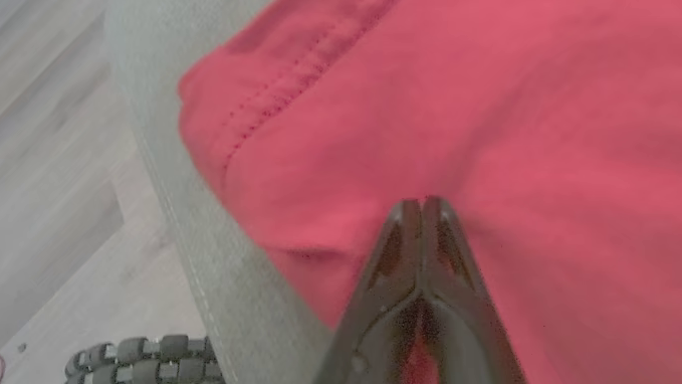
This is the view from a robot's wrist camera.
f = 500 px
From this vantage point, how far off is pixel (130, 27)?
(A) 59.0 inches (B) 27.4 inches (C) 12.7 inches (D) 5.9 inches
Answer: C
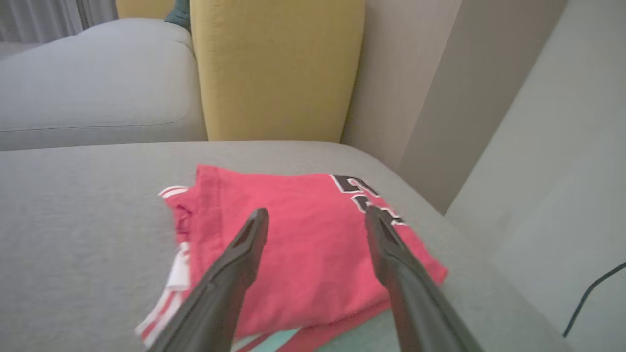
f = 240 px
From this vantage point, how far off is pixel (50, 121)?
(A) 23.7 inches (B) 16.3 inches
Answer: B
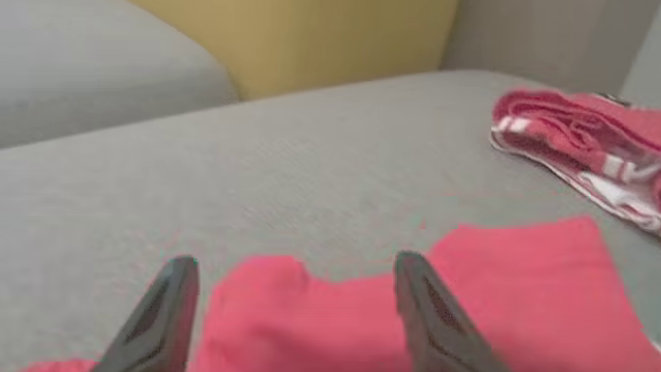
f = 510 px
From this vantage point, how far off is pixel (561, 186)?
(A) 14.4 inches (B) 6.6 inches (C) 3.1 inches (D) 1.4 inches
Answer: A
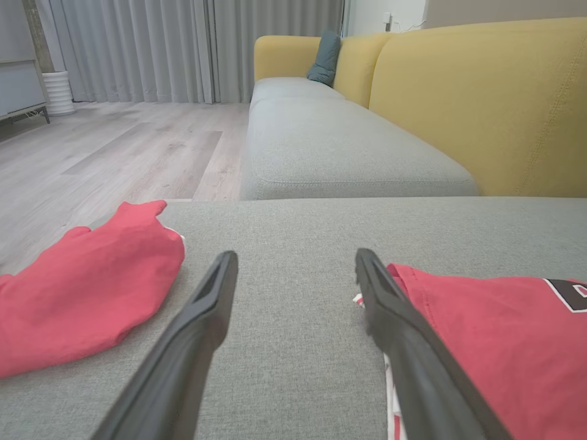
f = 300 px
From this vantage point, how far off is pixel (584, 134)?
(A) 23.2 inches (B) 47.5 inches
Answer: A
